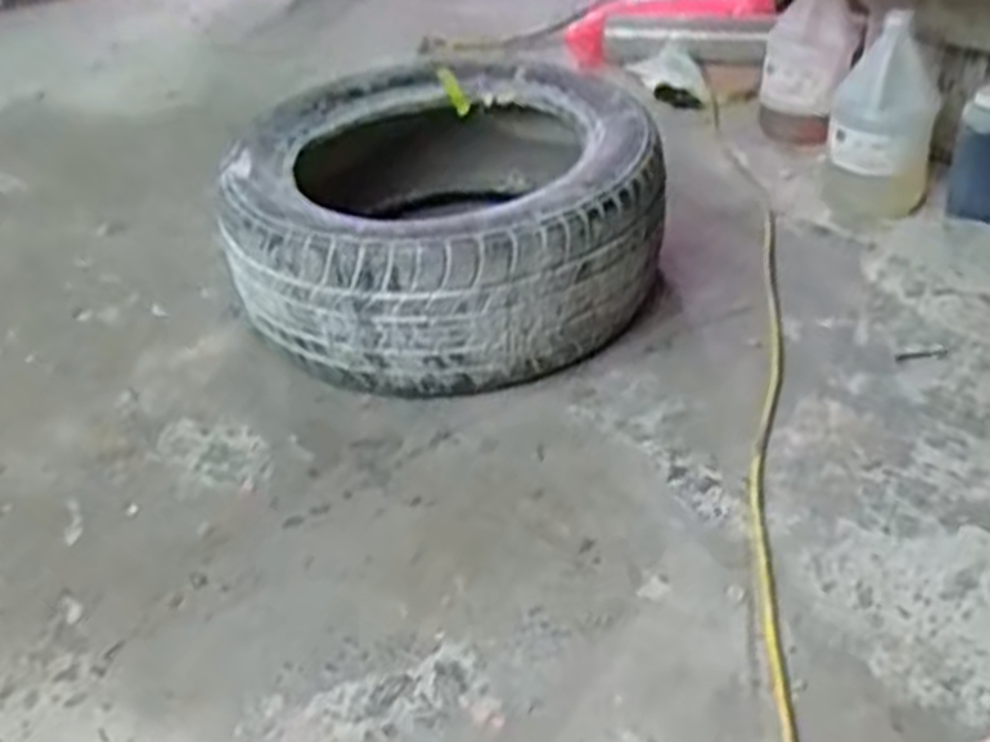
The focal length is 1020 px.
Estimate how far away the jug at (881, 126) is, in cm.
158.3
